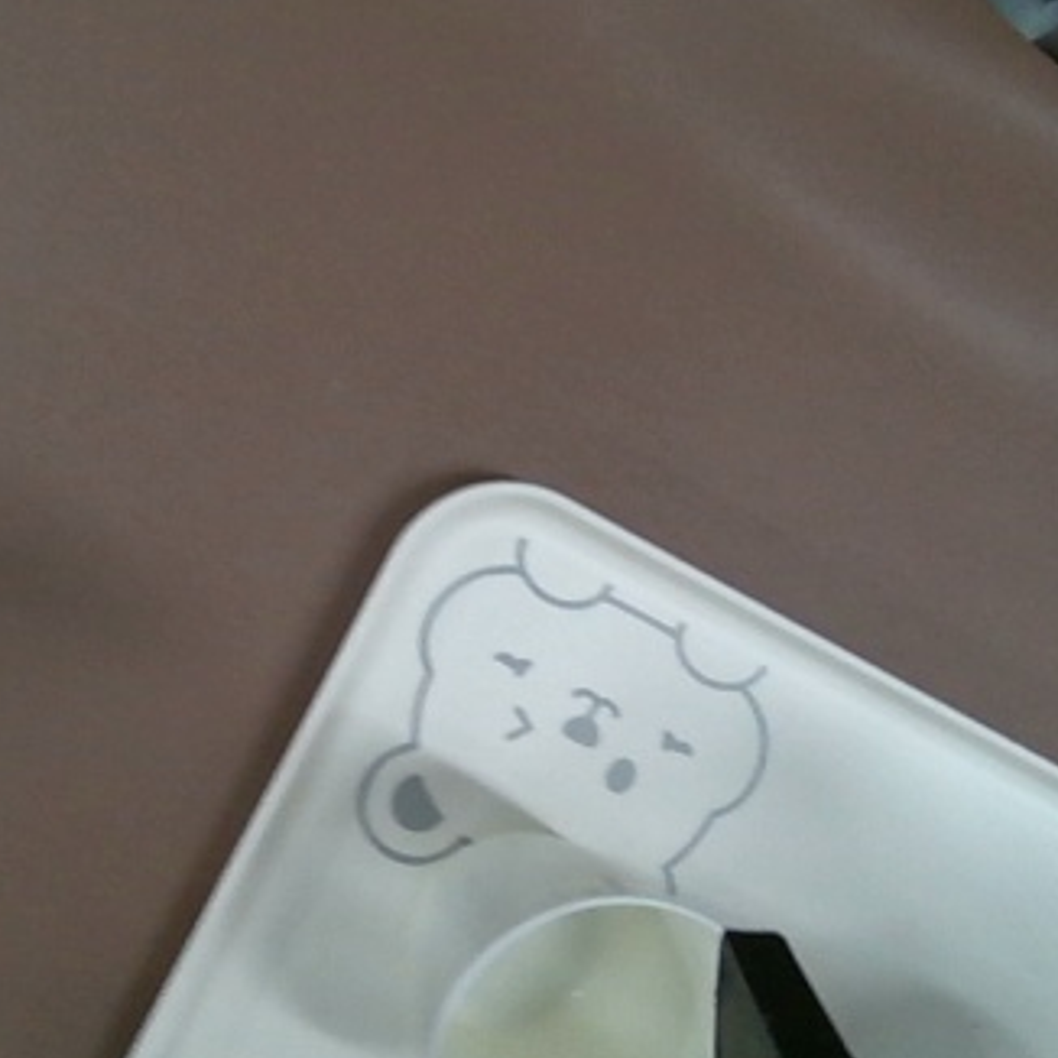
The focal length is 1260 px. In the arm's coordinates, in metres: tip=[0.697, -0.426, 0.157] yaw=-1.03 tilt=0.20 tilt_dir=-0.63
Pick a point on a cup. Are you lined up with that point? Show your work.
Cup: pixel (569, 1043)
Spot straight below the gripper: (274, 764)
Gap right in the picture ~ 0.077 m
Gap up in the picture ~ -0.080 m
Picture right, in the arm's axes = (cos(yaw), sin(yaw)) = (cos(-1.03), sin(-1.03)) = (0.515, -0.857)
Picture up, in the arm's axes = (-sin(yaw), cos(yaw)) = (0.857, 0.515)
Move = gap right * picture right + gap up * picture up = 0.077 * (0.515, -0.857) + (-0.080) * (0.857, 0.515) = (-0.029, -0.107) m
Target = tip + move = (0.697, -0.426) + (-0.029, -0.107) = (0.668, -0.533) m
Distance to move = sqrt((-0.029)**2 + (-0.107)**2) = 0.111 m
Lined up (within 0.02 m)? 0.111 >= 0.02, so no
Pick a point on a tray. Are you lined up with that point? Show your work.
Tray: pixel (1010, 939)
Spot straight below the gripper: (274, 764)
Gap right in the picture ~ 0.210 m
Gap up in the picture ~ -0.063 m
Picture right, in the arm's axes = (cos(yaw), sin(yaw)) = (cos(-1.03), sin(-1.03)) = (0.515, -0.857)
Picture up, in the arm's axes = (-sin(yaw), cos(yaw)) = (0.857, 0.515)
Move = gap right * picture right + gap up * picture up = 0.210 * (0.515, -0.857) + (-0.063) * (0.857, 0.515) = (0.054, -0.212) m
Target = tip + move = (0.697, -0.426) + (0.054, -0.212) = (0.751, -0.638) m
Distance to move = sqrt(0.054**2 + (-0.212)**2) = 0.219 m
Lined up (within 0.02 m)? 0.219 >= 0.02, so no
